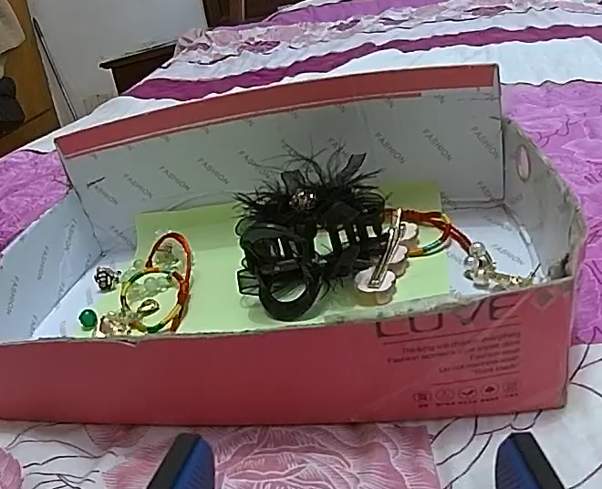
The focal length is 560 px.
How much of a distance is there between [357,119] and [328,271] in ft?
0.294

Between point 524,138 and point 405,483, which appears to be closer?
point 405,483

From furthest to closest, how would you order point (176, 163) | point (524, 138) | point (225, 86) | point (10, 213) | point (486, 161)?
point (225, 86) > point (10, 213) > point (176, 163) > point (486, 161) > point (524, 138)

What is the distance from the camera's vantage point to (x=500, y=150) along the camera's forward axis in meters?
0.285

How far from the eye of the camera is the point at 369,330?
0.533 feet

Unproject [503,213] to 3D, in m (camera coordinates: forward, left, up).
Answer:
(0.299, -0.113, 0.019)

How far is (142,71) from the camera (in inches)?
75.26

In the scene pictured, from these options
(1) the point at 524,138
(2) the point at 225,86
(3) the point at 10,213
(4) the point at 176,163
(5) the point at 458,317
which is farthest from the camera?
(2) the point at 225,86

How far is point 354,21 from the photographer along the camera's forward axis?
1.371 meters

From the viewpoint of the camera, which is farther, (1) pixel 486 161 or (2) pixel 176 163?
(2) pixel 176 163

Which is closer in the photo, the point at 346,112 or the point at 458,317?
the point at 458,317

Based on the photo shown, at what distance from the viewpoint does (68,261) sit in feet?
1.107

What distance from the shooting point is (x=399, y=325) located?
0.526ft

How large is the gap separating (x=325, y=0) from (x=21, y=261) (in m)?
1.556

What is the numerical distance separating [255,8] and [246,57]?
32.10 inches

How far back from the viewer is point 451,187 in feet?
1.007

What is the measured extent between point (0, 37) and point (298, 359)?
2.385m

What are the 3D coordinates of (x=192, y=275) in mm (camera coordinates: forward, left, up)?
(305, 60, -17)

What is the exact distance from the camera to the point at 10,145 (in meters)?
2.126

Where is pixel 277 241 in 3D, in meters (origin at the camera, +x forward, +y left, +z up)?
(0.251, 0.010, 0.001)

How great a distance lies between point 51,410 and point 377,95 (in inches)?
8.57

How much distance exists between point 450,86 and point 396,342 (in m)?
0.162

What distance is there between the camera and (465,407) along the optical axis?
0.175 metres
